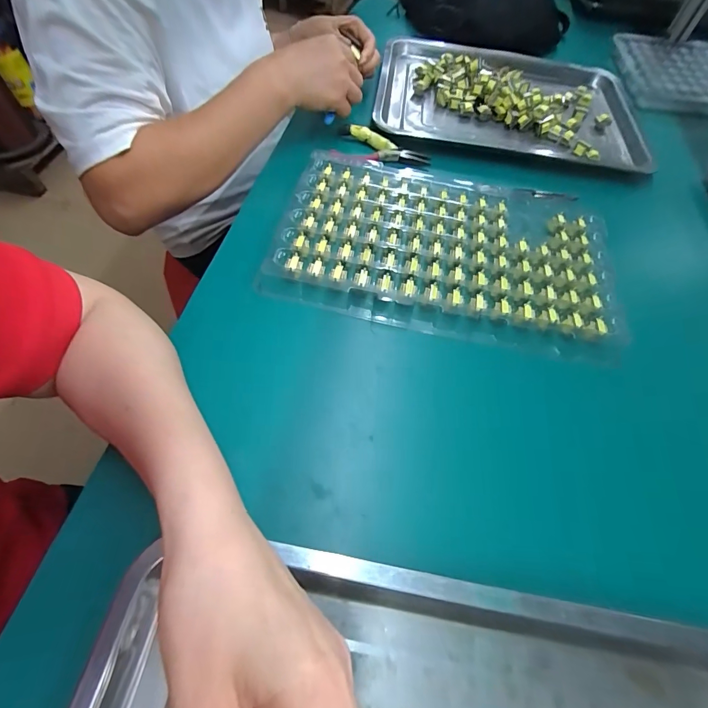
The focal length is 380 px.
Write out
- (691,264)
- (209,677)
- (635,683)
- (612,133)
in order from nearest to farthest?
1. (209,677)
2. (635,683)
3. (612,133)
4. (691,264)

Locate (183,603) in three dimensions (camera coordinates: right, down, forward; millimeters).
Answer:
(-64, 93, 141)

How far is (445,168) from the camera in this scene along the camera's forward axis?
0.487 metres

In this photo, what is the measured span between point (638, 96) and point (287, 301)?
678mm

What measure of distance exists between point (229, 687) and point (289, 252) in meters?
0.312

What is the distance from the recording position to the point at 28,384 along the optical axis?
24.9cm

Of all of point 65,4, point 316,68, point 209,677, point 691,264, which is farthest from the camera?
point 691,264

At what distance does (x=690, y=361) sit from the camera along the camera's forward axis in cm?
68.5

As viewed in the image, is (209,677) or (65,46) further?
(65,46)

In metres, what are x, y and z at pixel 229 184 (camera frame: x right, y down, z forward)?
(-0.183, -0.250, 0.549)

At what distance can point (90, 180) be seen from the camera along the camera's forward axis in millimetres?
376

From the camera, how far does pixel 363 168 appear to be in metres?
0.434

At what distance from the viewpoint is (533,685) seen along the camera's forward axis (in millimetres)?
225

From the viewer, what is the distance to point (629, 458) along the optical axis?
2.562 ft

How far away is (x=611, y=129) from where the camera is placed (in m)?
0.552

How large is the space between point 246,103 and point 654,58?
707 mm

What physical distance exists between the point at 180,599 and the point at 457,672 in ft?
0.587

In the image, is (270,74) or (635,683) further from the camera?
(270,74)

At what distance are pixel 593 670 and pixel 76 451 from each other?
102.5 centimetres

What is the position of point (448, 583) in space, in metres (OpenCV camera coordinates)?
(0.057, 0.139, 0.230)

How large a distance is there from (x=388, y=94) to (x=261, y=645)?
615mm

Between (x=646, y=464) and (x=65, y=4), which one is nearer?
(x=65, y=4)

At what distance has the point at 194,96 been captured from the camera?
1.468 ft
